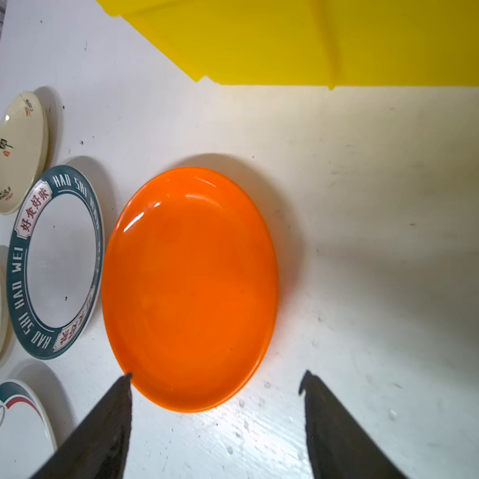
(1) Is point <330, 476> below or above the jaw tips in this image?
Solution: below
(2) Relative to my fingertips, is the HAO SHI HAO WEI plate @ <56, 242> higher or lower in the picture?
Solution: higher
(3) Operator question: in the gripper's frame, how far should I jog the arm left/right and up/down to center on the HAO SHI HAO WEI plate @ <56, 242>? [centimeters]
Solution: left 18.0 centimeters, down 5.0 centimeters
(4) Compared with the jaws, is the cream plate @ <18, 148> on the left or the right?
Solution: left
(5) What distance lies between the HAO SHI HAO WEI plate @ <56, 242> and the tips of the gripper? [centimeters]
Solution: 27.3 centimeters
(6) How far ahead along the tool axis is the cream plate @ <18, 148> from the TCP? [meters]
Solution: 0.324 meters
